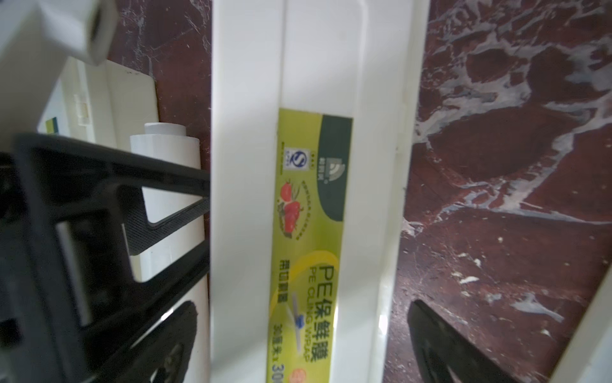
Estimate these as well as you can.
**My hand camera: how far up or down to the plastic wrap roll from my aim?**
0.028 m up

**move needed by the fingertips to reach the yellow-green label at <313, 134>, gripper frame**
0.004 m right, 0.070 m up, 0.013 m forward

**Estimate how far the plastic wrap roll sits to the left or right of the gripper tips.**
0.140 m left

**Robot self-check: advance 0.37 m in gripper direction; still short of the plastic wrap roll?**
nope

